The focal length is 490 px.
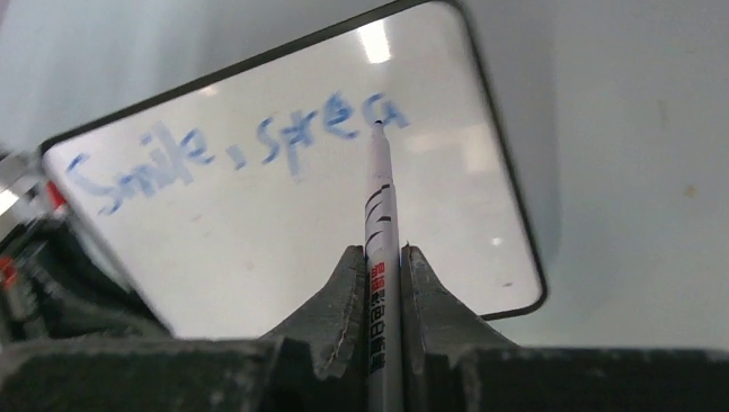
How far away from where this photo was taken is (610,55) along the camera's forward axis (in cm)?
36.4

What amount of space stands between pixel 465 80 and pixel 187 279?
0.768 feet

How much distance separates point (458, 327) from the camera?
83 millimetres

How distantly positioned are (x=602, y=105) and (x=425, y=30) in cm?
19.6

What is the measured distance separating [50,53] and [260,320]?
0.563m

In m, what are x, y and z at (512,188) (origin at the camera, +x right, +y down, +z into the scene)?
(0.080, -0.009, 0.258)

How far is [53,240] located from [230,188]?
0.150 meters

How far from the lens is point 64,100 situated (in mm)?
630

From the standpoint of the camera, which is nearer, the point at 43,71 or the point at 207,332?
the point at 207,332

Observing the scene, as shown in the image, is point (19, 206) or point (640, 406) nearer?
point (640, 406)

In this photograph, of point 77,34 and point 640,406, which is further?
point 77,34

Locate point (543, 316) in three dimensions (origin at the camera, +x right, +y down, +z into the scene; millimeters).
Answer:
(126, 78, 333)

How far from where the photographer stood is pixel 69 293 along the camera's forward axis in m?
0.354

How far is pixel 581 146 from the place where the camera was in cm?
35.4

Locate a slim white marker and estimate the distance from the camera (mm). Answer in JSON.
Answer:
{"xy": [378, 199], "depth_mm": 135}

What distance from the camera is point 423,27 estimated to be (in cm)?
23.1

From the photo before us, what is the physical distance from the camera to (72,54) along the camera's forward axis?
65.1 cm

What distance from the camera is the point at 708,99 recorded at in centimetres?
32.7
